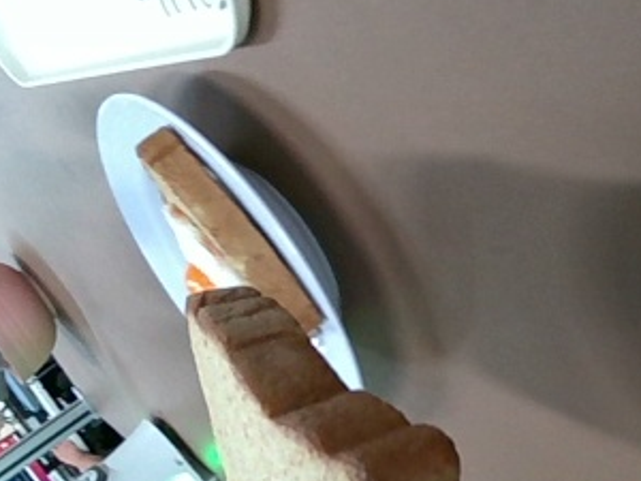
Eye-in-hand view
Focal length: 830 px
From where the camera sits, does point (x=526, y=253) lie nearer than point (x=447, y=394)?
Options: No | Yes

Yes

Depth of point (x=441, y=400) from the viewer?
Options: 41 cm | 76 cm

41 cm

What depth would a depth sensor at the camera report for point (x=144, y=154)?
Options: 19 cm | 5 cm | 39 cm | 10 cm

39 cm

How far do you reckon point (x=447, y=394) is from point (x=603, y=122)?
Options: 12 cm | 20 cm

20 cm

